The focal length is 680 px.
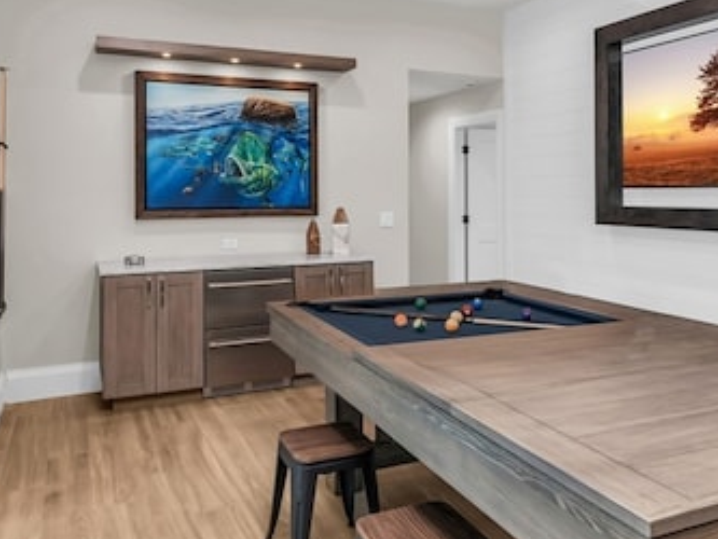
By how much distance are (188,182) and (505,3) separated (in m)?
3.01

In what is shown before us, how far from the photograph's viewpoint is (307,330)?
2.64m

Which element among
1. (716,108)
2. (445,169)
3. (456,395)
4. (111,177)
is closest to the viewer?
(456,395)

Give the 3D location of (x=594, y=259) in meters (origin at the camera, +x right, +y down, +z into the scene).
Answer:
(1.73, -0.08, 4.90)

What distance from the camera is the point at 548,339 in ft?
7.49

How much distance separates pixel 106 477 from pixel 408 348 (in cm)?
191

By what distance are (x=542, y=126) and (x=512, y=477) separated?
4450 millimetres

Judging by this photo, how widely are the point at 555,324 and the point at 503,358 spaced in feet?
2.57

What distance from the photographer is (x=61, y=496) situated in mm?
3167

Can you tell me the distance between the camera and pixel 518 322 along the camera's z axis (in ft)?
9.08

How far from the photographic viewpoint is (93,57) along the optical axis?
14.8 feet

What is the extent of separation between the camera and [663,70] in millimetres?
4210

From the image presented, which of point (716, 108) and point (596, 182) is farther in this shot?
point (596, 182)

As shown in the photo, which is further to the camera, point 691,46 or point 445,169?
point 445,169

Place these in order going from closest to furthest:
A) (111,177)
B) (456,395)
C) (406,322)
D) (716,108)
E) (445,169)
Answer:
(456,395), (406,322), (716,108), (111,177), (445,169)

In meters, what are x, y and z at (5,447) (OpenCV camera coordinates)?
(-1.83, 0.91, 3.75)

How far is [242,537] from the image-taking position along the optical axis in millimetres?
2749

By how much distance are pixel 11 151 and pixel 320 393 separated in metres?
2.52

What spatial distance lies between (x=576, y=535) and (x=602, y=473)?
0.12m

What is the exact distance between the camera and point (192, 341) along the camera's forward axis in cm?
441

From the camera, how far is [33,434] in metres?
3.95

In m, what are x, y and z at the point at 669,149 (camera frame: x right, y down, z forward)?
(2.00, -0.77, 4.22)

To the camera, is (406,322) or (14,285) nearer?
(406,322)
